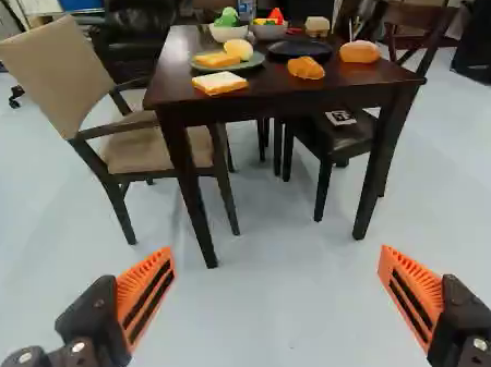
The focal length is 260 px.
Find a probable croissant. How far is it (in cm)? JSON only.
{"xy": [307, 68], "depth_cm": 75.4}
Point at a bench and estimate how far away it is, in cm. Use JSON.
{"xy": [171, 78], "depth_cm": 75.5}
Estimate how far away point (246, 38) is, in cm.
118.0
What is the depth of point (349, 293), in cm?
107.0
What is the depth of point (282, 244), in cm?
125.0
